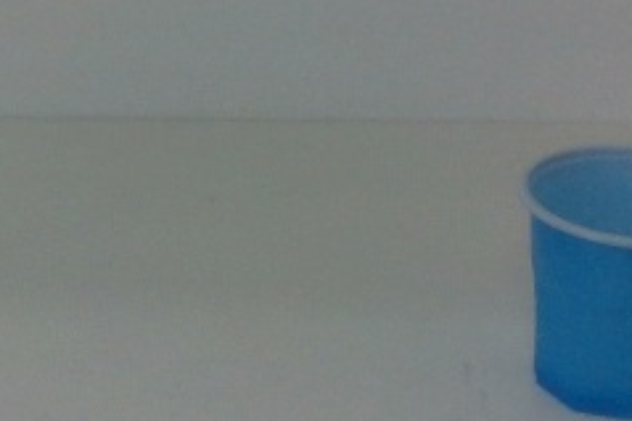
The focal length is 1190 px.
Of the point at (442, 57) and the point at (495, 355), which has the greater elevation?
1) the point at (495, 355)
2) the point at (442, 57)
2

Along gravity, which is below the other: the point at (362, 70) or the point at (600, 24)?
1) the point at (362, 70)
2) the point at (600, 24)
1

